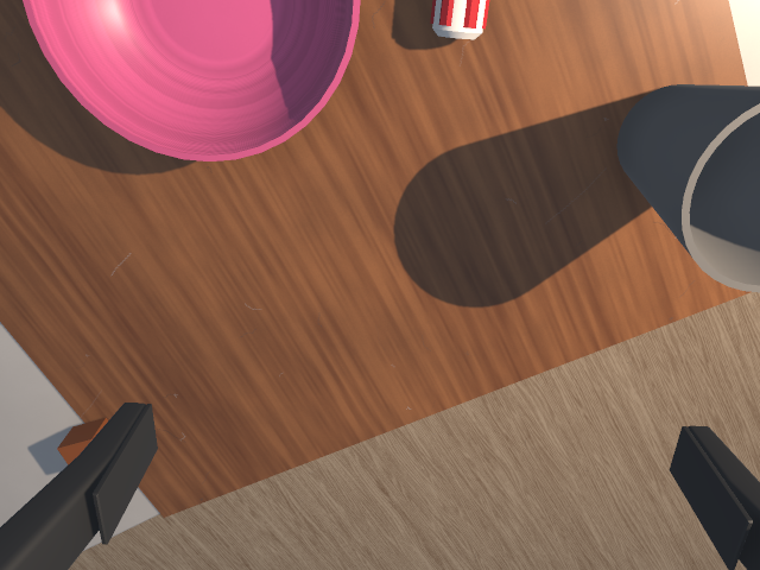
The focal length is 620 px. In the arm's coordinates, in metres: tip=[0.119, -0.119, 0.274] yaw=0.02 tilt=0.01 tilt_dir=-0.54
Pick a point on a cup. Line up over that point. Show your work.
Cup: at (726, 185)
Going straight down, the gripper lands at: (396, 170)
Offset right in the picture ≈ 0.163 m
Offset up in the picture ≈ 0.006 m (measured in the arm's xy plane; from this camera angle, the point appears below the landing spot)
Picture right, in the arm's axes = (cos(yaw), sin(yaw)) = (cos(0.02), sin(0.02)) = (1.000, 0.020)
Picture up, in the arm's axes = (-sin(yaw), cos(yaw)) = (-0.020, 1.000)
Move = offset right × picture right + offset up × picture up = 0.163 × (1.000, 0.020) + 0.006 × (-0.020, 1.000) = (0.163, 0.009) m
Goal = tip + move = (0.119, -0.119) + (0.163, 0.009) = (0.282, -0.110) m
Length of the move = √(0.163² + 0.009²) = 0.163 m
Lined up before the move (within 0.02 m)? 0.163 ≥ 0.02, so no
